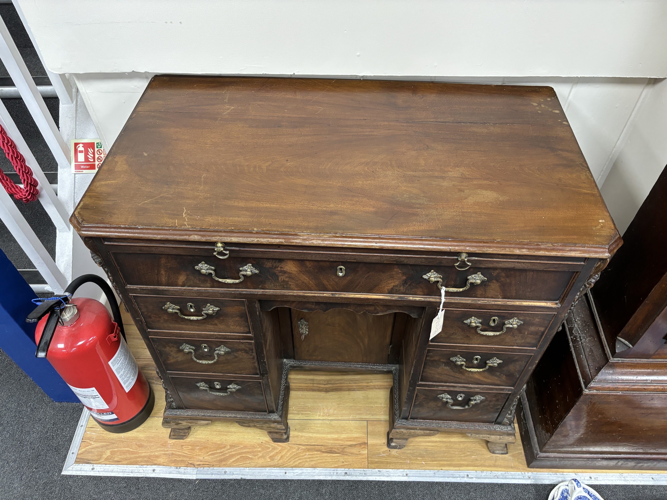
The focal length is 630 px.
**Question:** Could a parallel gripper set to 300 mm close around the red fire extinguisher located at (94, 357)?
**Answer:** Yes.

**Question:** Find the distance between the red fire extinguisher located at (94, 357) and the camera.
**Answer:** I'd say 1372 mm.

